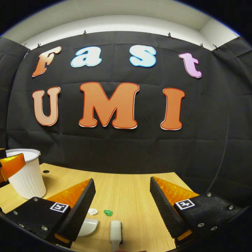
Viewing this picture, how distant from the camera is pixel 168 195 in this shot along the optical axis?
0.286 feet

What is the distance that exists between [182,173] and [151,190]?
31.39 inches

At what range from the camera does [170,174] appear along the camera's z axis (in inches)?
27.41

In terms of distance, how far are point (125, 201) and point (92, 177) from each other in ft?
0.981

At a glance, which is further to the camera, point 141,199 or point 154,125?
point 154,125

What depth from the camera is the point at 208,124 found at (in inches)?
27.03

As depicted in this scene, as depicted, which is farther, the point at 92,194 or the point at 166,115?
the point at 166,115

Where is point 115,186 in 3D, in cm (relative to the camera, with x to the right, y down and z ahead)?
(-5.5, 39.0, 55.3)

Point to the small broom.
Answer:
[116,235]

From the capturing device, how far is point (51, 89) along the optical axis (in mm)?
631

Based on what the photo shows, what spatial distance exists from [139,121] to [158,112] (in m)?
0.133

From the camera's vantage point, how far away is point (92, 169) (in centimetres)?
71.1

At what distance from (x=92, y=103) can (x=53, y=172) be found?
597 mm

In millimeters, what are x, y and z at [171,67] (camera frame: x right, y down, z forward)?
(331, -477, 659)

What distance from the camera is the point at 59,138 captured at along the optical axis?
26.84 inches

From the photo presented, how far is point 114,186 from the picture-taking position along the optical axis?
1.824 feet

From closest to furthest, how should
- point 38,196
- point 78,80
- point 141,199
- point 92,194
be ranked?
point 92,194, point 38,196, point 141,199, point 78,80

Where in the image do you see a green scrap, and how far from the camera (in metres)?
(107, 212), 0.313 metres

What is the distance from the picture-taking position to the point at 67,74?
636 millimetres
